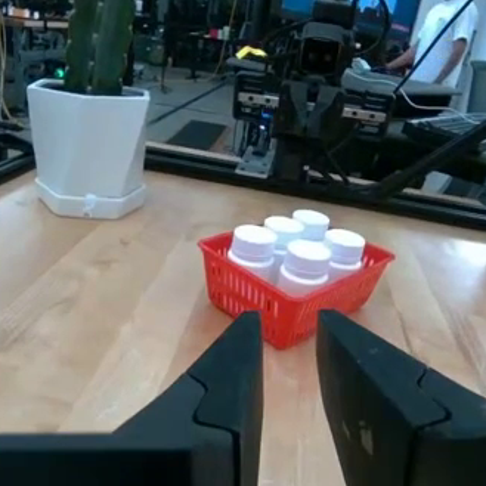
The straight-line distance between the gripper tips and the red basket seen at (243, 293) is 28cm.
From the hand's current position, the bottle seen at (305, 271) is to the right.
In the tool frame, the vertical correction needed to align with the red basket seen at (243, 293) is 11cm down.
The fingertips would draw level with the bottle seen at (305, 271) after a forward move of 25cm.
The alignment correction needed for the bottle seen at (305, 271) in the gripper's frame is 4cm right and 10cm down.
